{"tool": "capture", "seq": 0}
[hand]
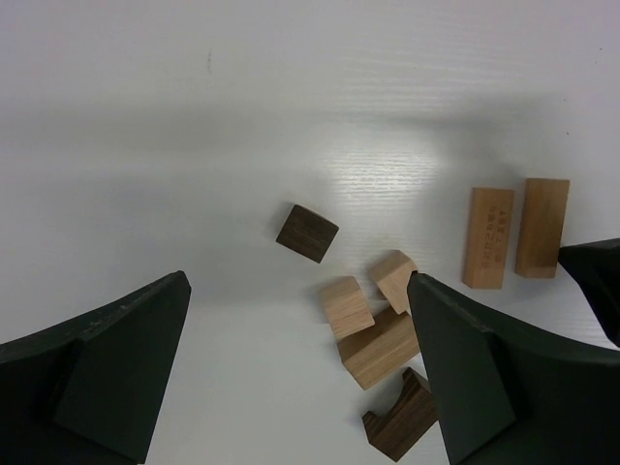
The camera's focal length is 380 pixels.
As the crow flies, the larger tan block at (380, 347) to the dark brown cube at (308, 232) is 10 cm.
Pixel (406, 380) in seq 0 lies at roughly 30 cm from the camera.
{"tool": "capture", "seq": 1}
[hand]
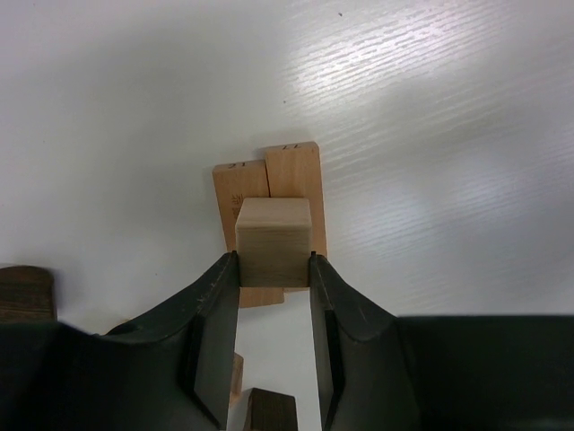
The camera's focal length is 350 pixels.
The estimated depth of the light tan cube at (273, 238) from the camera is 14 cm.
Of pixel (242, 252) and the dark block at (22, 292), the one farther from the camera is the dark block at (22, 292).
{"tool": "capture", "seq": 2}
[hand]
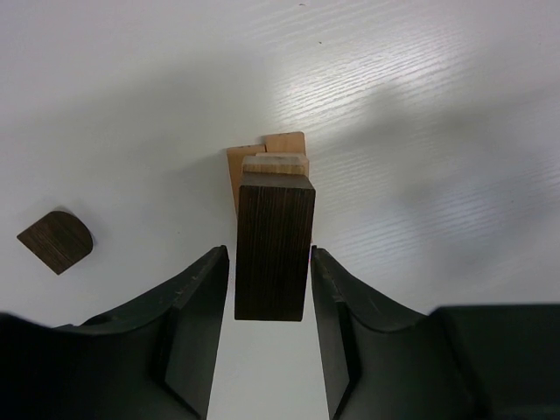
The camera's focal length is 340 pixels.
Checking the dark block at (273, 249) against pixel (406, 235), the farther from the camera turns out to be pixel (406, 235).
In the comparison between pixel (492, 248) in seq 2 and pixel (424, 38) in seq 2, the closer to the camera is pixel (424, 38) in seq 2.
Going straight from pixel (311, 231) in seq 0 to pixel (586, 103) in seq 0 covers 22 cm.
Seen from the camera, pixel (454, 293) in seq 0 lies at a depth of 11 cm.
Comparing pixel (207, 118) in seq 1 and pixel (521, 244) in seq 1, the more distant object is pixel (521, 244) in seq 1.
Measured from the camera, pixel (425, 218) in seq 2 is 25 cm away.
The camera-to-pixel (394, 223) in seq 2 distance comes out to 25 cm.
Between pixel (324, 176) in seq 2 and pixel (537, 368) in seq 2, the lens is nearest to pixel (537, 368) in seq 2.
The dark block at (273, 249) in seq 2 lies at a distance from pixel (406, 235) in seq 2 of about 15 cm.
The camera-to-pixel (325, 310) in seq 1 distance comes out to 9 cm.
